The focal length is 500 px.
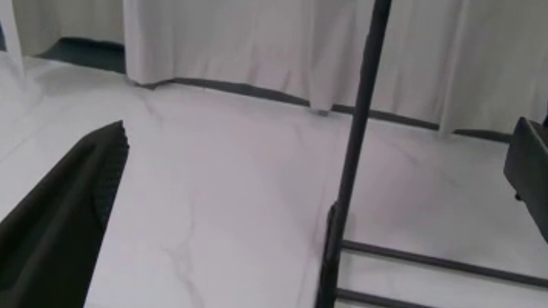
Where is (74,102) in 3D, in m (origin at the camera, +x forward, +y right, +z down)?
(1.523, -0.601, -0.156)

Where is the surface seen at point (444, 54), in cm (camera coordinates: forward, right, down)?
(150.7, 51.7, -30.0)

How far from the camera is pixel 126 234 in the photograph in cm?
109.5

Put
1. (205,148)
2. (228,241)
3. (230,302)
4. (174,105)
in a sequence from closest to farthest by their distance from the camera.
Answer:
(230,302), (228,241), (205,148), (174,105)

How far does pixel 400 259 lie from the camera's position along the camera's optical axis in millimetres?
1106

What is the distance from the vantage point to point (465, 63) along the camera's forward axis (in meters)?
1.482

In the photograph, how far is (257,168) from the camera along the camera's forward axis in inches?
52.87

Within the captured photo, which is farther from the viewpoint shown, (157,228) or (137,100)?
(137,100)

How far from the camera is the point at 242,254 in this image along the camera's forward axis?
3.545 ft

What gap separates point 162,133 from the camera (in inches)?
56.64

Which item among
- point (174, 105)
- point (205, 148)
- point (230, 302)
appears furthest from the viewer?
point (174, 105)

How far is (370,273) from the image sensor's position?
3.507 ft

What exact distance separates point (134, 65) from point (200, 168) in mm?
489

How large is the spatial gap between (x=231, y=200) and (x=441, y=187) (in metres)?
0.572

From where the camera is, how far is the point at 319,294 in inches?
37.83

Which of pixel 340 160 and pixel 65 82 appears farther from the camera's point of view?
pixel 65 82

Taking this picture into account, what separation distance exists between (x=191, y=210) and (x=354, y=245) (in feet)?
1.259

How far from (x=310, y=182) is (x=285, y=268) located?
31.6cm

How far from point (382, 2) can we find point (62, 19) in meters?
1.328

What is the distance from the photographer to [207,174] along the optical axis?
1296 millimetres

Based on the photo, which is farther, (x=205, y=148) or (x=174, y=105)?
(x=174, y=105)

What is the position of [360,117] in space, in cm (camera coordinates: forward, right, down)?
(82.5, 14.5, -5.9)

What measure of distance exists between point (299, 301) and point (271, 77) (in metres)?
0.853
